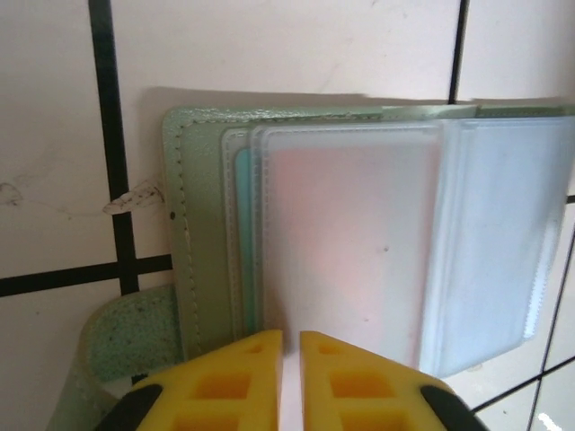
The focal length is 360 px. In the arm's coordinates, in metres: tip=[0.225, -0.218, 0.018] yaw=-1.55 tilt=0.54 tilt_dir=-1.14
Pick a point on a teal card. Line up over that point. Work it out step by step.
Teal card: pixel (242, 242)
Going straight down, the gripper lands at: (273, 328)
Gap right in the image ~ -0.009 m
Gap up in the image ~ 0.029 m
Image right, in the arm's axes = (cos(yaw), sin(yaw)) = (cos(-1.55), sin(-1.55)) = (0.021, -1.000)
Image up, in the arm's axes = (-sin(yaw), cos(yaw)) = (1.000, 0.021)
Move = gap right * image right + gap up * image up = -0.009 * (0.021, -1.000) + 0.029 * (1.000, 0.021) = (0.029, 0.010) m
New position = tip + move = (0.225, -0.218) + (0.029, 0.010) = (0.254, -0.208) m
Distance to move = sqrt(0.029**2 + 0.010**2) = 0.031 m
Already lined up (within 0.02 m)? 0.031 >= 0.02, so no
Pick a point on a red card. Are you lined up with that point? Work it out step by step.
Red card: pixel (341, 242)
Going straight down, the gripper lands at: (273, 328)
Gap right in the image ~ 0.020 m
Gap up in the image ~ 0.025 m
Image right, in the arm's axes = (cos(yaw), sin(yaw)) = (cos(-1.55), sin(-1.55)) = (0.021, -1.000)
Image up, in the arm's axes = (-sin(yaw), cos(yaw)) = (1.000, 0.021)
Move = gap right * image right + gap up * image up = 0.020 * (0.021, -1.000) + 0.025 * (1.000, 0.021) = (0.025, -0.019) m
New position = tip + move = (0.225, -0.218) + (0.025, -0.019) = (0.250, -0.237) m
Distance to move = sqrt(0.025**2 + (-0.019)**2) = 0.031 m
Lined up (within 0.02 m)? 0.031 >= 0.02, so no
